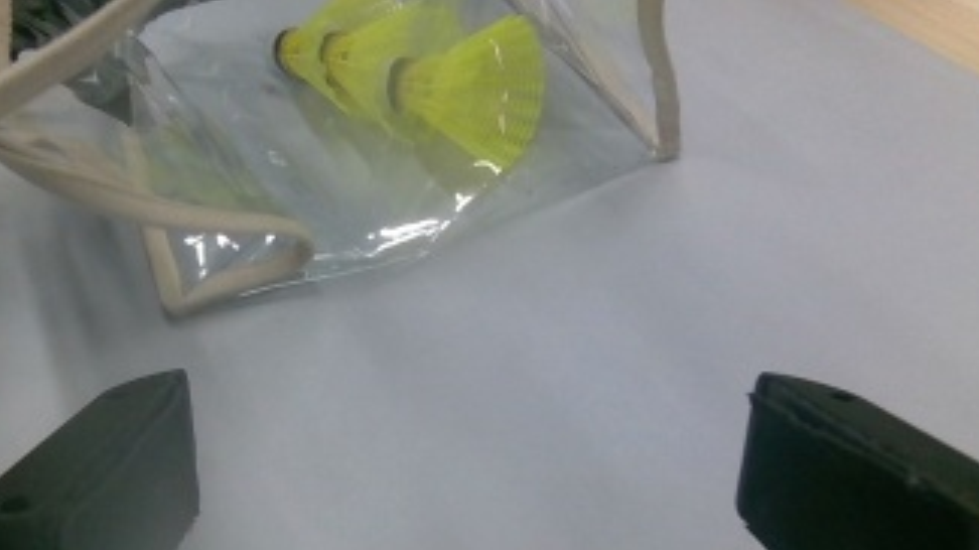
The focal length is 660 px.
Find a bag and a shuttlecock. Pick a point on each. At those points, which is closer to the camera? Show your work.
Bag: pixel (312, 134), depth: about 34.3 cm
Shuttlecock: pixel (472, 89), depth: about 29.4 cm
Depths: 29.4 < 34.3
Answer: shuttlecock
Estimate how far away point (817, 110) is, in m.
0.31
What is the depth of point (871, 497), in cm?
7.3
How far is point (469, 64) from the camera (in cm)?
28.9
